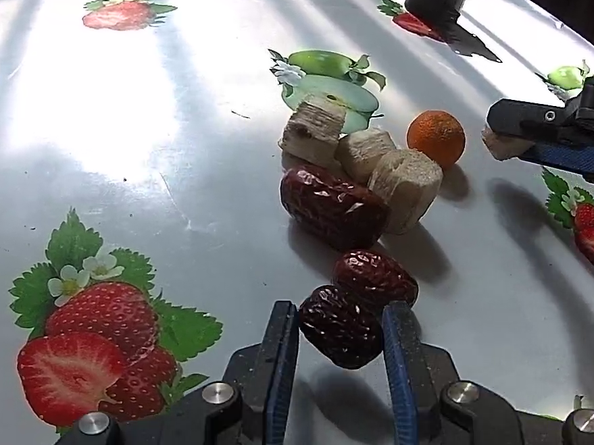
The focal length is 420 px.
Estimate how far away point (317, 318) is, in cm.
12.5
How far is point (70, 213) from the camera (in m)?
0.145
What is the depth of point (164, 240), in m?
0.150
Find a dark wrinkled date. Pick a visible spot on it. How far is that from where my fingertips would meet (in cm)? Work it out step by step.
Where the fingertips would meet: pixel (340, 312), depth: about 13.1 cm
Dark wrinkled date: pixel (333, 321), depth: about 12.4 cm
Ahead = object depth - fingertip depth = 12.4 - 13.1 = -0.7 cm
Right of the fingertips: about -0.2 cm
Down from the fingertips: about 0.1 cm
Distance = sqrt(ahead^2 + right^2 + down^2) = sqrt((-0.7)^2 + (-0.2)^2 + 0.1^2) = 0.7 cm
